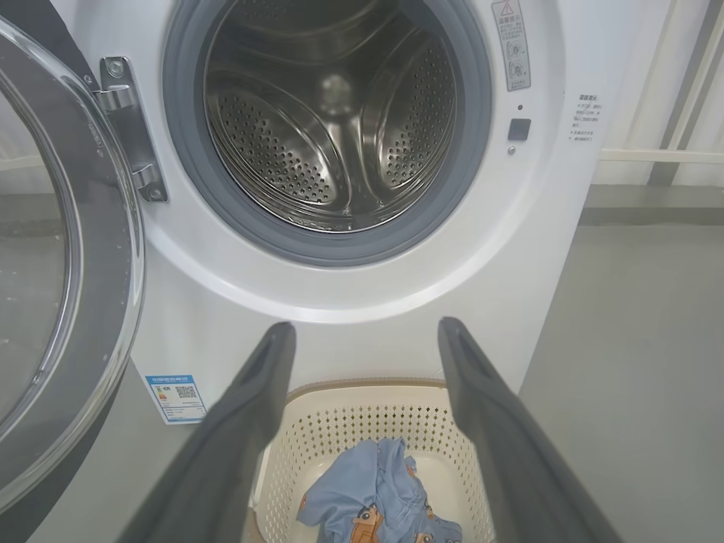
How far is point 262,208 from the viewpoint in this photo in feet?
1.421

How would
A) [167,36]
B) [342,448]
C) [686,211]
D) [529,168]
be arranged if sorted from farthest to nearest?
[686,211]
[342,448]
[529,168]
[167,36]

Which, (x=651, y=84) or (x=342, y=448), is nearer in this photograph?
(x=342, y=448)

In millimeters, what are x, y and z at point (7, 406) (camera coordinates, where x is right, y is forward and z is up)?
(-220, 229, -84)

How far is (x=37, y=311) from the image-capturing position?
256 millimetres

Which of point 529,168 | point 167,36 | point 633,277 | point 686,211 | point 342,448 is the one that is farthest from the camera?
point 686,211

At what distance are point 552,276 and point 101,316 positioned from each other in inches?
18.19

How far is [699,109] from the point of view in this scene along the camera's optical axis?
113.0 centimetres

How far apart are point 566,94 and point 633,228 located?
3.447 ft

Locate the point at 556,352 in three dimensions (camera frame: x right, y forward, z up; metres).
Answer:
(0.375, 0.696, -0.158)

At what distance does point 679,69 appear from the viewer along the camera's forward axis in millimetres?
1067

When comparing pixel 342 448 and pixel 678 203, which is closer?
pixel 342 448

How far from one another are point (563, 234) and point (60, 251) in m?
0.479

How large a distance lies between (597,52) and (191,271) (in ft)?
1.540

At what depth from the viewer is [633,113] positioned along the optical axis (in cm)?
113.9

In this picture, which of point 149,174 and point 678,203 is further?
point 678,203

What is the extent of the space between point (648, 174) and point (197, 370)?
5.448 ft

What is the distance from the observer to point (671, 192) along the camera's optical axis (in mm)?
1278

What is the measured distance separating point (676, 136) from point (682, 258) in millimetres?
502

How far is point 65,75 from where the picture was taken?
19.4cm

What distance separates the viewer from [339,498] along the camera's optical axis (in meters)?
0.393

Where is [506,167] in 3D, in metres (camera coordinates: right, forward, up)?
(0.158, 0.392, 0.112)

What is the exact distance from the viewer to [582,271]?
93.8 centimetres
